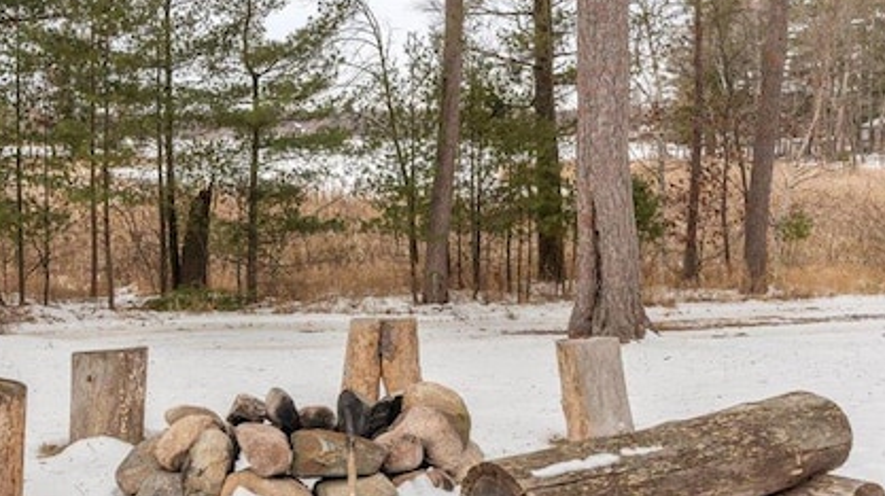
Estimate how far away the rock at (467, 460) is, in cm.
496.5
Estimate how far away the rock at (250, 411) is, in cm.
511.7
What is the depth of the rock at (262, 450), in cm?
453.1
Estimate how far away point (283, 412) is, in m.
5.020
